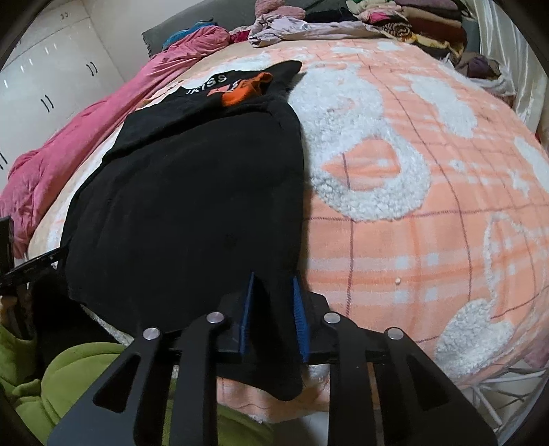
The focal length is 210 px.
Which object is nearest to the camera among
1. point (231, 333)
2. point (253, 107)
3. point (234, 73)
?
point (231, 333)

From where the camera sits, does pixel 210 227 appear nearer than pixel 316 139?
Yes

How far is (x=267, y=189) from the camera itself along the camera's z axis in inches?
5.70

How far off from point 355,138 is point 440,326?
0.493ft

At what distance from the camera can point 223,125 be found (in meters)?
0.215

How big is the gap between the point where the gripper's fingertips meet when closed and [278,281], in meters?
0.017

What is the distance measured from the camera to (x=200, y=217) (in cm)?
15.1

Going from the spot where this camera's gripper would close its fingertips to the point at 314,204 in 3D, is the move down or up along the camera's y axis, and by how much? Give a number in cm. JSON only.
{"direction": "up", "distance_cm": 5.1}

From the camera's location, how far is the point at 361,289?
0.342ft

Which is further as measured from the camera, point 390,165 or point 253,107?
point 253,107

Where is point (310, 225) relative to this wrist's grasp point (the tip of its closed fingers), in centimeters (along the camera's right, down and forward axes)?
(2.3, -3.7, 0.3)

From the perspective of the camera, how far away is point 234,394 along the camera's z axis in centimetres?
9.4

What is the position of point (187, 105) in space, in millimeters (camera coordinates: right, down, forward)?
(-141, -200, 287)

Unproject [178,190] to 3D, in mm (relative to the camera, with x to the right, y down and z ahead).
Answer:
(-85, -31, 174)

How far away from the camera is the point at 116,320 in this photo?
128mm

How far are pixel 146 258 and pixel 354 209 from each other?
0.159m

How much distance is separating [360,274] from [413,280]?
0.031 m

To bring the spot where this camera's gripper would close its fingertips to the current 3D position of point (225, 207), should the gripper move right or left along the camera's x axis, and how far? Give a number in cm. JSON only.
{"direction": "left", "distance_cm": 3.6}

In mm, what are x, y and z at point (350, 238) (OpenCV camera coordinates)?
(46, 8, 120)

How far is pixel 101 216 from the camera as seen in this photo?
200mm

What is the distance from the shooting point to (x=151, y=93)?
70.6 cm

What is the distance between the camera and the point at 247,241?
0.131 meters

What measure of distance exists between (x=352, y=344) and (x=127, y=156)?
1.255 feet

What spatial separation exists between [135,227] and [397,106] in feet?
0.958

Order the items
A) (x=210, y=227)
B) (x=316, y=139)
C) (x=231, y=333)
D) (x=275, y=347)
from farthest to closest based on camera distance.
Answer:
(x=316, y=139), (x=210, y=227), (x=275, y=347), (x=231, y=333)

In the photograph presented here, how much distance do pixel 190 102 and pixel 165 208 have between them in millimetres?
239

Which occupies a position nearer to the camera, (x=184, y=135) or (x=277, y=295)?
(x=277, y=295)
